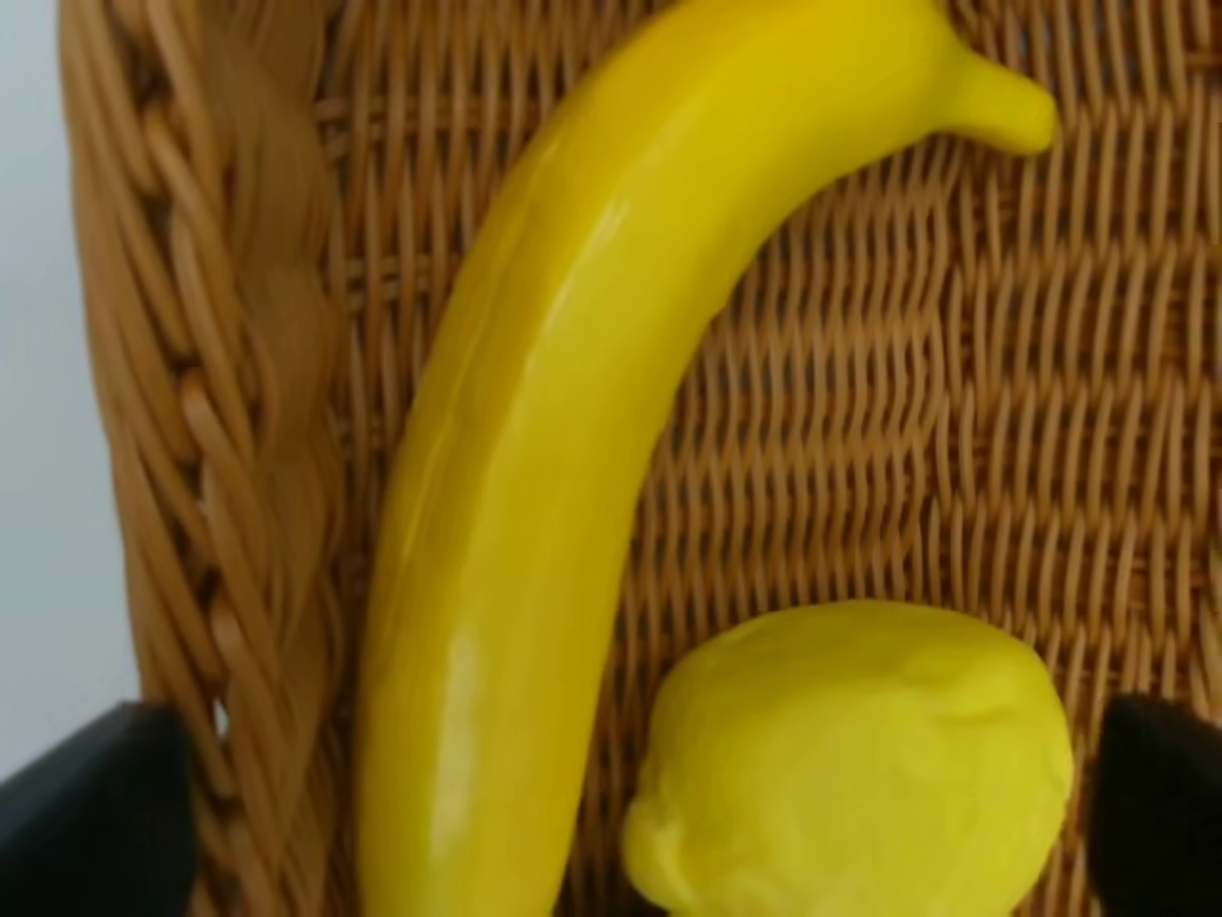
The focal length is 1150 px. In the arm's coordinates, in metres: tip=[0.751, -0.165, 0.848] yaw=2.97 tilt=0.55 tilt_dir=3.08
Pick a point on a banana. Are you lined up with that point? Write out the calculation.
Banana: at (571, 440)
Where the gripper would land: (468, 599)
Gap right in the picture ≈ 0.017 m
Gap up in the picture ≈ 0.019 m
Picture right, in the arm's axes = (cos(yaw), sin(yaw)) = (cos(2.97), sin(2.97)) = (-0.985, 0.171)
Picture up, in the arm's axes = (-sin(yaw), cos(yaw)) = (-0.171, -0.985)
Move = gap right × picture right + gap up × picture up = 0.017 × (-0.985, 0.171) + 0.019 × (-0.171, -0.985) = (-0.020, -0.016) m
Target = tip + move = (0.751, -0.165) + (-0.020, -0.016) = (0.731, -0.181) m
Distance to move = √((-0.020)² + (-0.016)²) = 0.026 m
Lined up (within 0.02 m)? 0.026 ≥ 0.02, so no
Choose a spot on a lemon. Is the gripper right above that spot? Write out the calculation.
Lemon: at (850, 765)
Where the gripper would land: (468, 599)
Gap right in the picture ≈ 0.052 m
Gap up in the picture ≈ -0.033 m
Picture right, in the arm's axes = (cos(yaw), sin(yaw)) = (cos(2.97), sin(2.97)) = (-0.985, 0.171)
Picture up, in the arm's axes = (-sin(yaw), cos(yaw)) = (-0.171, -0.985)
Move = gap right × picture right + gap up × picture up = 0.052 × (-0.985, 0.171) + (-0.033) × (-0.171, -0.985) = (-0.046, 0.041) m
Target = tip + move = (0.751, -0.165) + (-0.046, 0.041) = (0.705, -0.124) m
Distance to move = √((-0.046)² + 0.041²) = 0.062 m
Lined up (within 0.02 m)? 0.062 ≥ 0.02, so no
